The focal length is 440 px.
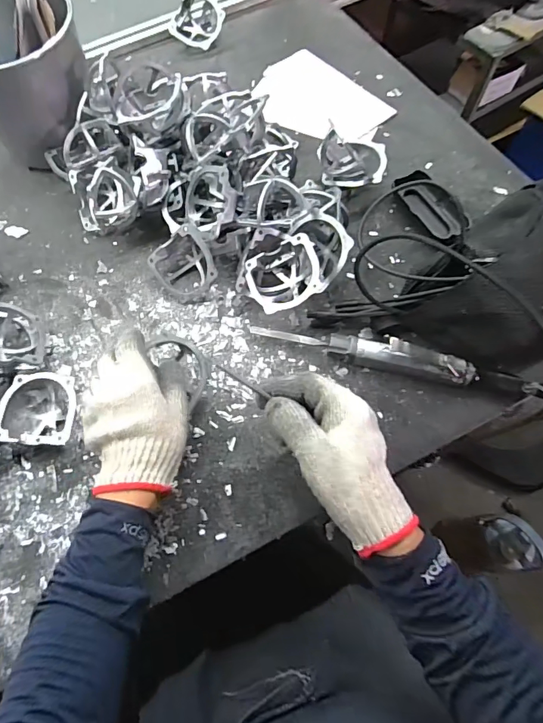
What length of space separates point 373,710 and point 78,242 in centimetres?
61.7

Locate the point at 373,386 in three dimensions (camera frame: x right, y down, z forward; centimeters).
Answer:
(11.3, 2.7, 52.3)

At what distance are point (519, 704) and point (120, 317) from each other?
51.2 centimetres

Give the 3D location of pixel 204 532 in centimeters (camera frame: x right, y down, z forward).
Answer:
(-7.2, 17.4, 45.8)

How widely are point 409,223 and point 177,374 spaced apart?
1.223 feet

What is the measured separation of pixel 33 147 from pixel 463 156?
0.633 meters

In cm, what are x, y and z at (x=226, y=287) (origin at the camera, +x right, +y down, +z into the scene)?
(-6.1, -9.7, 56.5)

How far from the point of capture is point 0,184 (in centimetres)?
63.4

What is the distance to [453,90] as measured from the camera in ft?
4.640

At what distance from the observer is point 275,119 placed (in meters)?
0.689

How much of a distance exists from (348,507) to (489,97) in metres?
1.574

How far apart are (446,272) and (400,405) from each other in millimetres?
153

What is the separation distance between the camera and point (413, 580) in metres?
0.356

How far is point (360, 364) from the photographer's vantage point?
519 millimetres

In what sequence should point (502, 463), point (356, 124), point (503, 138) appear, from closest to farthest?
point (356, 124)
point (502, 463)
point (503, 138)

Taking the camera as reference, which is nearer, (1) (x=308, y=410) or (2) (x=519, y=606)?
(1) (x=308, y=410)

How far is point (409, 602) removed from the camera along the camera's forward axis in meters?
0.363

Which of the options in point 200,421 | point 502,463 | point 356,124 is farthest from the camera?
point 502,463

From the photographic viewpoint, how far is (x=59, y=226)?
59.9 centimetres

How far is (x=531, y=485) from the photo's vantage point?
1.288m

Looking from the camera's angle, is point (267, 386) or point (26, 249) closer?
point (267, 386)

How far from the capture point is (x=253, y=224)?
1.696ft

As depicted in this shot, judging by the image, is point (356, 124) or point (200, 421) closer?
point (200, 421)
